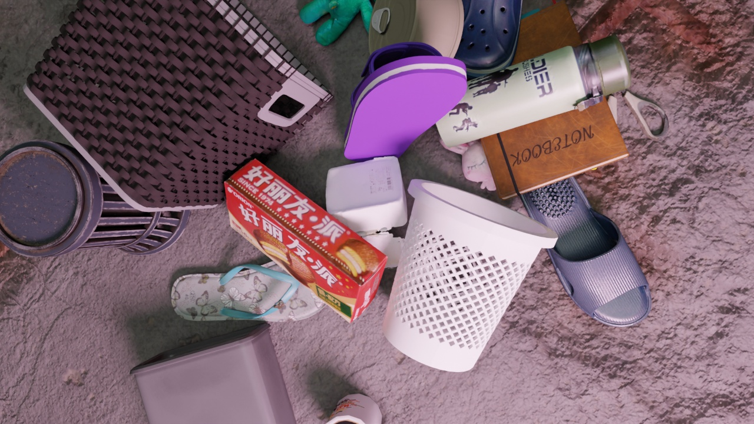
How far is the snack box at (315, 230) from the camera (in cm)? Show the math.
Edges: (228, 178), (374, 296)
Physical span across the view ≈ 25.6 cm
Span in the image = √((374 - 228)² + (296 - 178)²) = 188 px
Focal length ≈ 540 px
Depth = focal length × physical span / span in the image = 540 × 25.6 / 188 = 73.5 cm
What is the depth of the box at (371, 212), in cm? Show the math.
Edges: (387, 156), (387, 268)
Physical span across the view ≈ 16.0 cm
Span in the image = 268 - 156 = 112 px
Depth = focal length × physical span / span in the image = 540 × 16.0 / 112 = 77.1 cm
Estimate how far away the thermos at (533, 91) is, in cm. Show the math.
Edges: (436, 122), (628, 58)
Physical span across the view ≈ 25.1 cm
Span in the image = √((628 - 436)² + (122 - 58)²) = 202 px
Depth = focal length × physical span / span in the image = 540 × 25.1 / 202 = 67.1 cm
